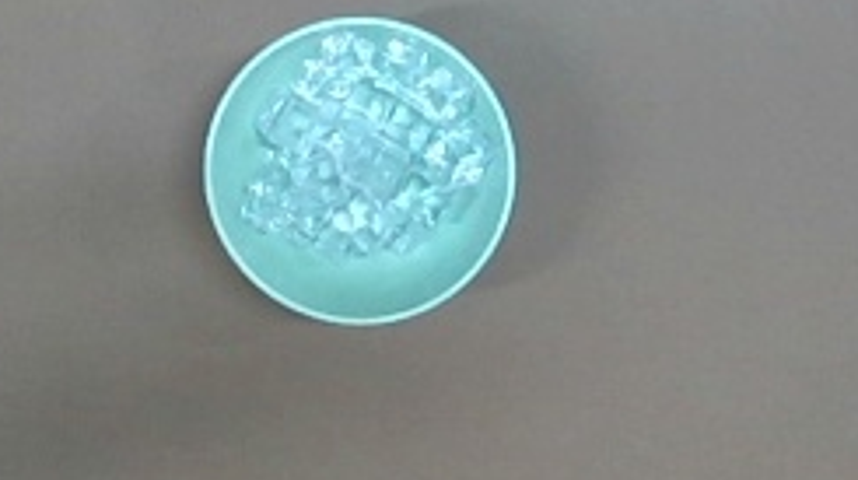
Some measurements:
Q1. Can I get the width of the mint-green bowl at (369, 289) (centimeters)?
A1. ~13.5 centimeters

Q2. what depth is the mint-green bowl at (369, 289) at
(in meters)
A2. ~0.613 meters

